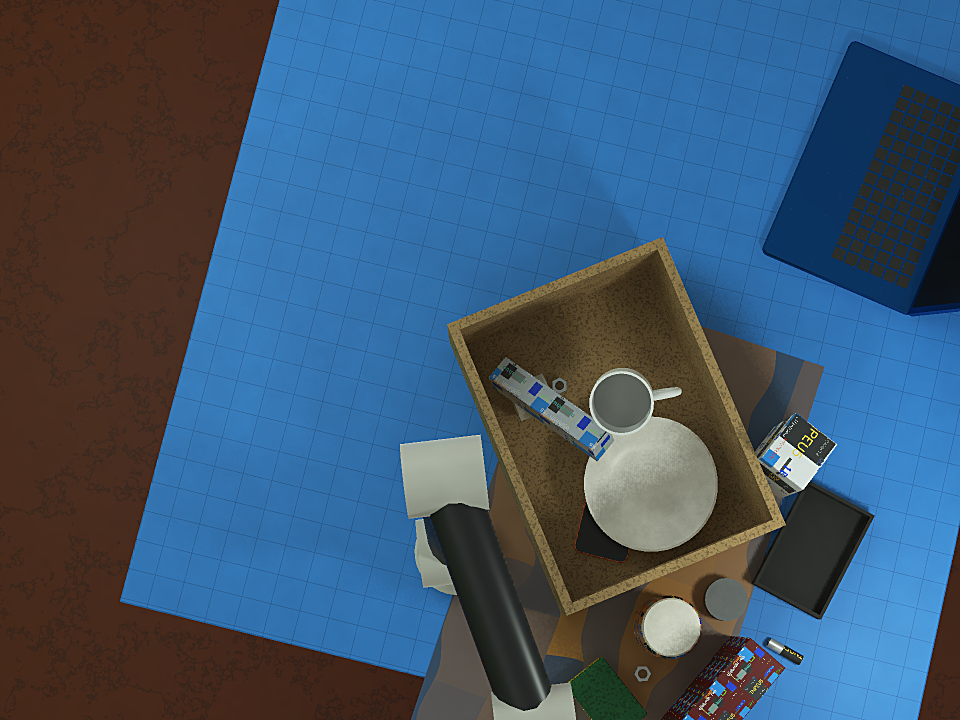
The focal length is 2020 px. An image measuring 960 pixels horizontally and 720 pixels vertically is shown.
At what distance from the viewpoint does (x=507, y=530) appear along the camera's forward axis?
2.719 meters

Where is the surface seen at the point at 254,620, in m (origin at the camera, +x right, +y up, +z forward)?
(-0.303, -0.350, 2.706)

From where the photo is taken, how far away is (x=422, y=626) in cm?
270.4

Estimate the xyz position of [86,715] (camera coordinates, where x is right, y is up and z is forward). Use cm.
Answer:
(-68.9, -62.3, 353.1)

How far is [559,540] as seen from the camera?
271.4 centimetres

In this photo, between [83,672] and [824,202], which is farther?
[83,672]

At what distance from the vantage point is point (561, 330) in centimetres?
274.9

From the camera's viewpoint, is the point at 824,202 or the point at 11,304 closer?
the point at 824,202

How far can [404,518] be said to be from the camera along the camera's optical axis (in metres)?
2.722

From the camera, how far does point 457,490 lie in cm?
228.7

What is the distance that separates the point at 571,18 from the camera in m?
2.807

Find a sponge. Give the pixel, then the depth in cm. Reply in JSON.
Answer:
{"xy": [605, 694], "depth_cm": 265.9}

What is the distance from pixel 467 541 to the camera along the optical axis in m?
2.301

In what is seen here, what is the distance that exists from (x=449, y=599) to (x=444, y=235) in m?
0.497

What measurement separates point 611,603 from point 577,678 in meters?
0.114

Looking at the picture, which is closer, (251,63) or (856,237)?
(856,237)

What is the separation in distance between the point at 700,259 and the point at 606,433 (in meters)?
0.318

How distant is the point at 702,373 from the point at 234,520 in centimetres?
65.9
